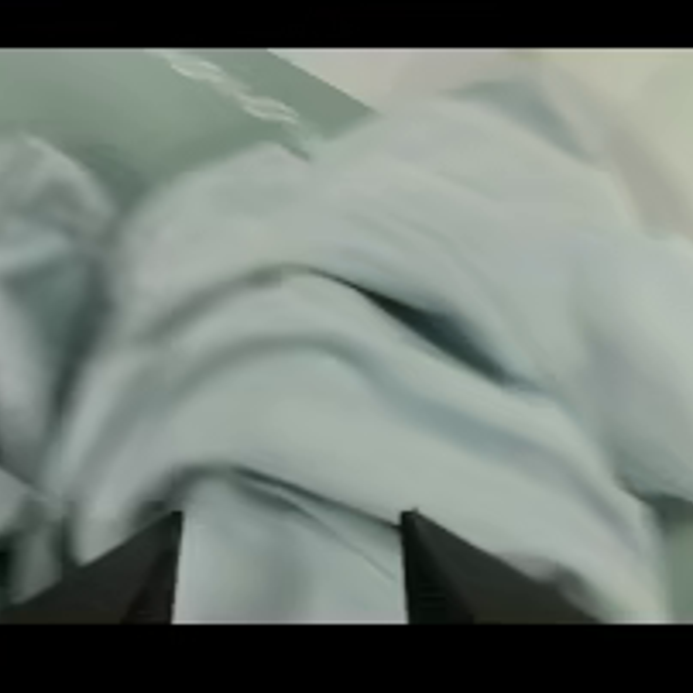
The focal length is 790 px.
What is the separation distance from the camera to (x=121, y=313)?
0.29 metres

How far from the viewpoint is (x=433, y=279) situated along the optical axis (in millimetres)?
292

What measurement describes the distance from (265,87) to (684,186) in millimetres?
152

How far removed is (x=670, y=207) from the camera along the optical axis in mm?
285

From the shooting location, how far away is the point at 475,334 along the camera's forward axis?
0.957 feet

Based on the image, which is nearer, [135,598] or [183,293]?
[135,598]

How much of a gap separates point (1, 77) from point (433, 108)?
169 millimetres

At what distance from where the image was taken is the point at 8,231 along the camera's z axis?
295mm

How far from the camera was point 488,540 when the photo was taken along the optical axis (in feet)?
0.94

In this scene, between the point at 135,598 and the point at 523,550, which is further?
the point at 523,550

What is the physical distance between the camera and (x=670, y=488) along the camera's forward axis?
0.940ft

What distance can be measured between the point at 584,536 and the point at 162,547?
173mm

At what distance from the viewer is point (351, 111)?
0.967ft

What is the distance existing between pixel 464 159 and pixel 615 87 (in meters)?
0.06

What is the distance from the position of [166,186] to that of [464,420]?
0.470 feet

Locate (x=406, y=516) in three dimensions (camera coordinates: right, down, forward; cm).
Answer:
(1.5, 4.2, 19.4)

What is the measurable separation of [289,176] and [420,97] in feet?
0.18

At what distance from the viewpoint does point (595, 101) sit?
28.6 cm

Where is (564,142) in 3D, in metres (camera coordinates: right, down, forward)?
(0.076, -0.071, 0.287)

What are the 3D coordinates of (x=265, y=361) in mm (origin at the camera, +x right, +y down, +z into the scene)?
(-29, 6, 286)

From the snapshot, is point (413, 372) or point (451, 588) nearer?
point (451, 588)
